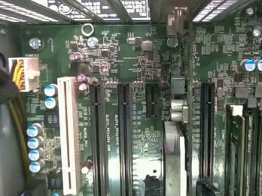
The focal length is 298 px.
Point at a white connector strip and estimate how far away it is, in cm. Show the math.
Pixel: (66, 131)
Edge pixels: (66, 76), (72, 194)
Apparent size = √((72 − 66)² + (194 − 76)²) = 118 px
True size ≈ 8.6 cm
Depth = focal length × true size ÷ apparent size = 298 × 8.6 ÷ 118 = 21.7 cm
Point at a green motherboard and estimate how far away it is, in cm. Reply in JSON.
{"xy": [143, 64], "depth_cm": 21.9}
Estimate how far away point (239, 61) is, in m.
0.22
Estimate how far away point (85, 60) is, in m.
0.22
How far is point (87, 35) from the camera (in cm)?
21.5
